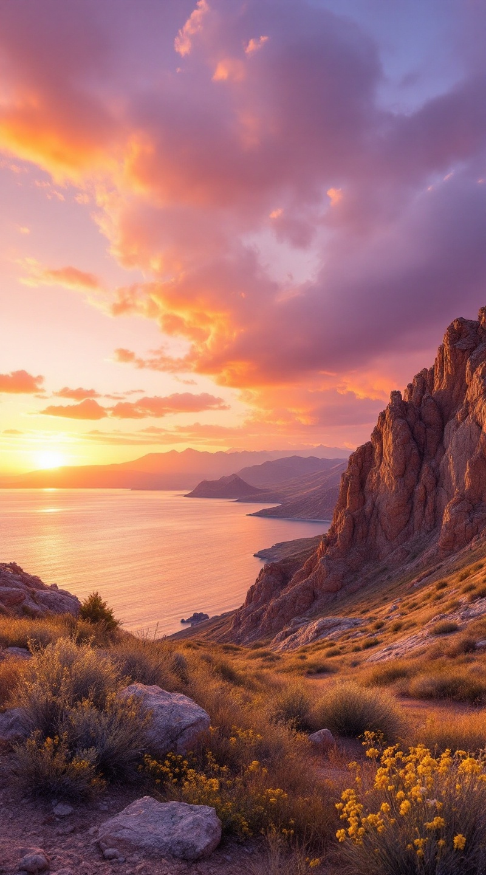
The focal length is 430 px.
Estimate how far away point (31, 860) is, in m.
3.527
